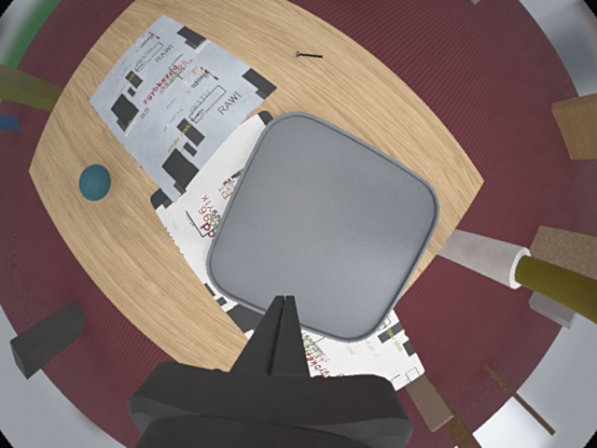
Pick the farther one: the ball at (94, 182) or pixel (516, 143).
pixel (516, 143)

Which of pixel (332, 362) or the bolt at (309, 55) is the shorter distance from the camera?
the bolt at (309, 55)

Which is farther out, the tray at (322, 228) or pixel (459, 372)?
pixel (459, 372)

